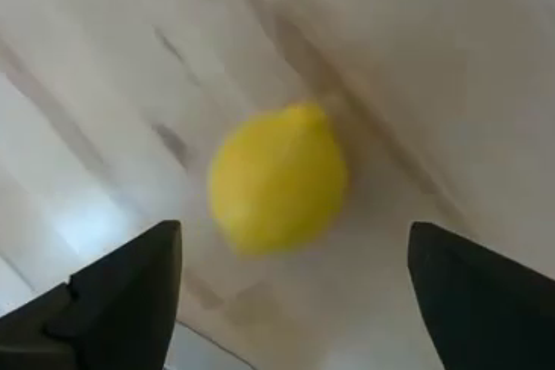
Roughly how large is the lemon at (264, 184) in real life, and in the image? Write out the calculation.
Physical size ≈ 4.8 cm
Opposite edges: (209, 203), (346, 157)
Size in pixels = √((346 − 209)² + (203 − 157)²) = 145 px
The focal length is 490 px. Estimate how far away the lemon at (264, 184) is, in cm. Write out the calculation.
Distance = focal length × physical size ÷ size in pixels = 490 × 4.8 ÷ 145 = 16.2 cm
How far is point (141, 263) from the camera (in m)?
0.08
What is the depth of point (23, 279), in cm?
27.4
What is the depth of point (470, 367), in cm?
8.1
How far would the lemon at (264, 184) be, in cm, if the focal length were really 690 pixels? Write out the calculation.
Distance = focal length × physical size ÷ size in pixels = 690 × 4.8 ÷ 145 = 22.8 cm
